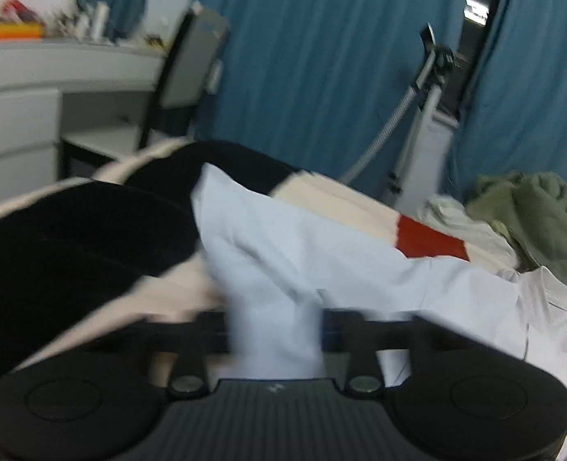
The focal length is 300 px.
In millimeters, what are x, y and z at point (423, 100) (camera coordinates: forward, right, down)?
(987, 530, -486)

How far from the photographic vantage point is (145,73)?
3.369 ft

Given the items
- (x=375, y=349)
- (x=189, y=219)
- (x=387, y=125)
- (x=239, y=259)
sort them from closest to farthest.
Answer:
(x=375, y=349), (x=239, y=259), (x=189, y=219), (x=387, y=125)

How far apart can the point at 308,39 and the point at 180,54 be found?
0.664 metres

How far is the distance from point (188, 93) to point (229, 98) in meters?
0.497

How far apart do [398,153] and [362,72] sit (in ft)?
1.329

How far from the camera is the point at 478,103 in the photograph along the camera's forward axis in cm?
103.0

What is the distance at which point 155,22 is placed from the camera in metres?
1.258

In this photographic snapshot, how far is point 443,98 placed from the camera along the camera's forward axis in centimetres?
111.1

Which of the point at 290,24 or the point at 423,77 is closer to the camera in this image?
the point at 423,77

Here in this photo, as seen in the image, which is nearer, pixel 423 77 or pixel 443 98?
pixel 423 77

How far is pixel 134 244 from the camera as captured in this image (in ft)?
0.687

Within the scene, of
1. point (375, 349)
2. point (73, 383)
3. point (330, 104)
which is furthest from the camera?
point (330, 104)

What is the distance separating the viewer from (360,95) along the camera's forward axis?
4.007 feet

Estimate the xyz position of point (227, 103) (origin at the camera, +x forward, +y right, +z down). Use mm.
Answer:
(1478, -292, -663)

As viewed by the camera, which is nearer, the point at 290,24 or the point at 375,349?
the point at 375,349

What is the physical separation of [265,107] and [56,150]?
38.68 inches

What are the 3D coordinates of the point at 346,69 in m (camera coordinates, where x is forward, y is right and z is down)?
(1.197, 0.282, -0.714)

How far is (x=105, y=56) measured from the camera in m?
0.848

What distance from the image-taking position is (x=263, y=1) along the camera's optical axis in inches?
46.37

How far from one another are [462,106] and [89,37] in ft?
5.361

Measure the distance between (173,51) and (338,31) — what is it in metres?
0.756

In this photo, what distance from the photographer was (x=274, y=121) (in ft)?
4.675
